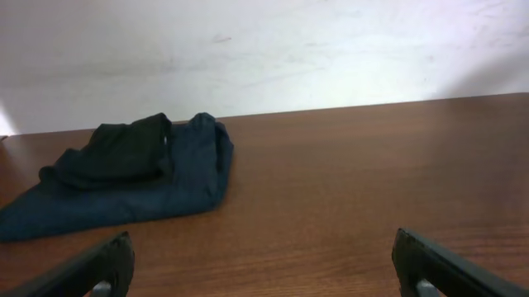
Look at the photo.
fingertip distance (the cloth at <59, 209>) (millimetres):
339
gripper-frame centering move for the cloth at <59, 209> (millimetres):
left by 249, then down by 135
